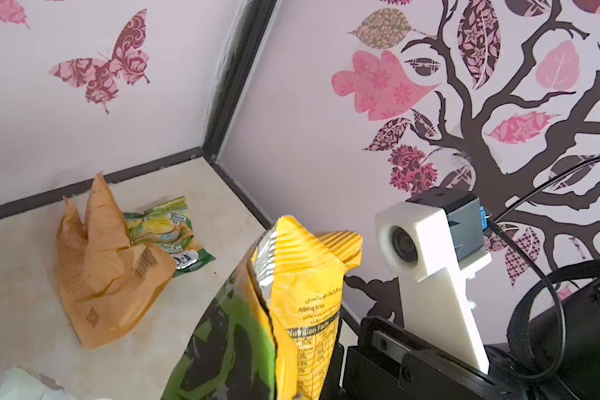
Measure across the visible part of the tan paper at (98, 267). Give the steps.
Actual size ≈ 18.1 cm
Edge pixels: (61, 224), (141, 317)
Apparent size = √((141 − 61)² + (317 − 224)²) = 123 px
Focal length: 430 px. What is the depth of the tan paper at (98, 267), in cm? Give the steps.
Depth = focal length × actual size / apparent size = 430 × 18.1 / 123 = 63.3 cm
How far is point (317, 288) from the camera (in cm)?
13.6
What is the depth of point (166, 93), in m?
0.843
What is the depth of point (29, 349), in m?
0.565
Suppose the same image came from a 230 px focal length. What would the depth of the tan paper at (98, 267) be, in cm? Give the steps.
Depth = focal length × actual size / apparent size = 230 × 18.1 / 123 = 33.8 cm
